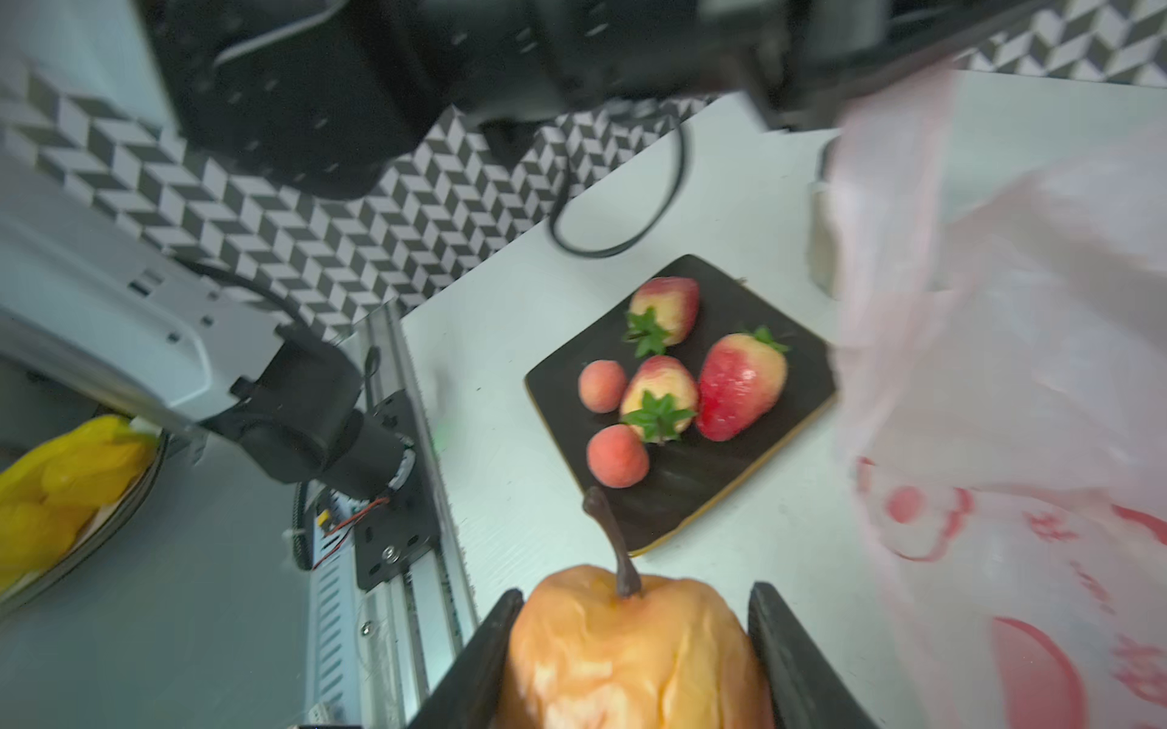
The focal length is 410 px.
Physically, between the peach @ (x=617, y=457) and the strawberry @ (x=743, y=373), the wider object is the strawberry.
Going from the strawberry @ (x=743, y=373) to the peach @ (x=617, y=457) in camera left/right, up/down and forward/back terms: 8.2cm left, 5.2cm down and 0.0cm back.
